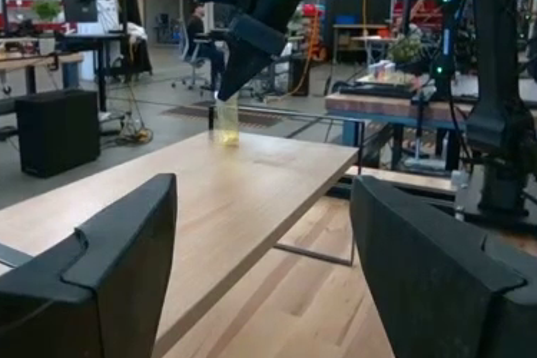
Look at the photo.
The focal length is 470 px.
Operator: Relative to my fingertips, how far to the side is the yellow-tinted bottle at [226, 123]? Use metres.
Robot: Left by 0.016 metres.
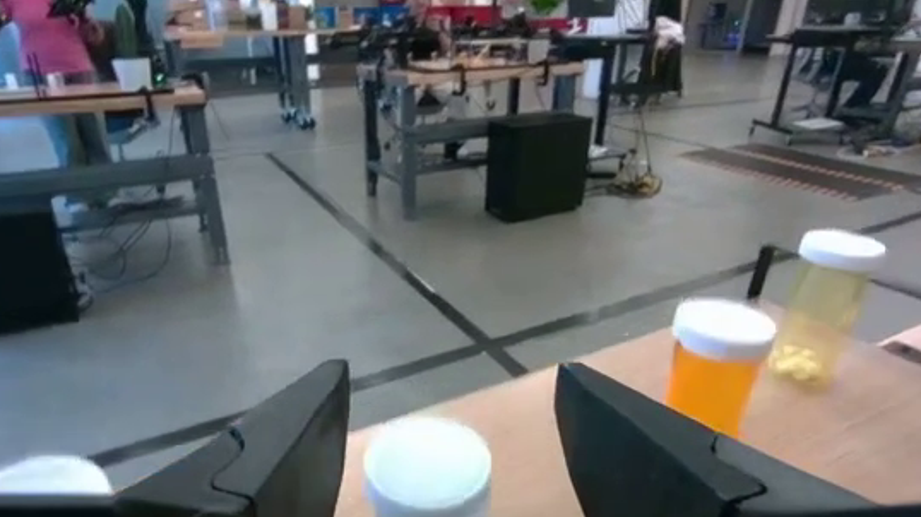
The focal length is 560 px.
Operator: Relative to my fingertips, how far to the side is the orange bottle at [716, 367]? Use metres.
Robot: Right by 0.075 metres.
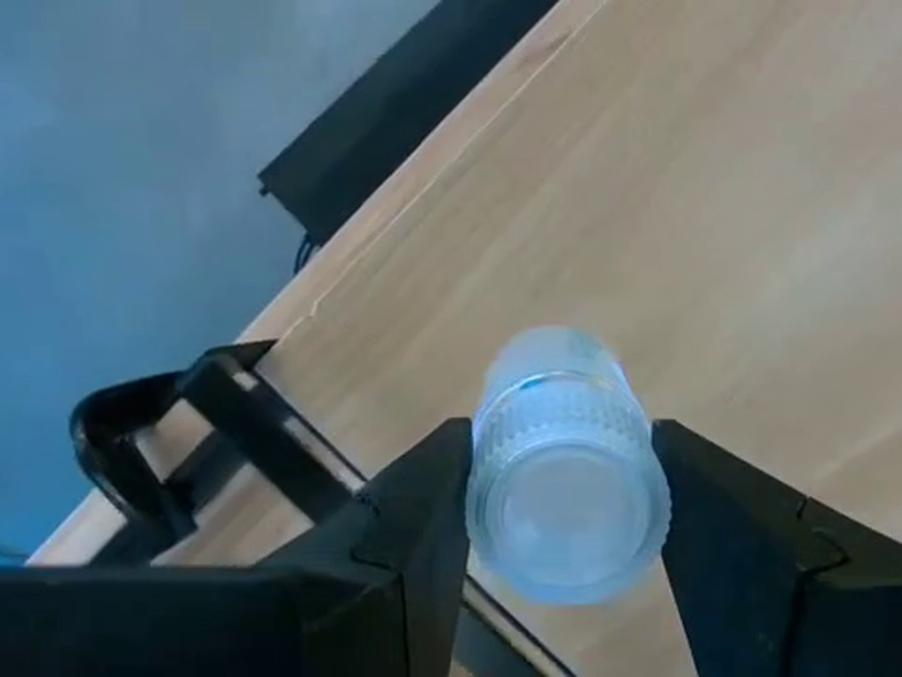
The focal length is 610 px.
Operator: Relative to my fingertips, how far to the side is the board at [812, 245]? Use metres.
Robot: Right by 0.065 metres.
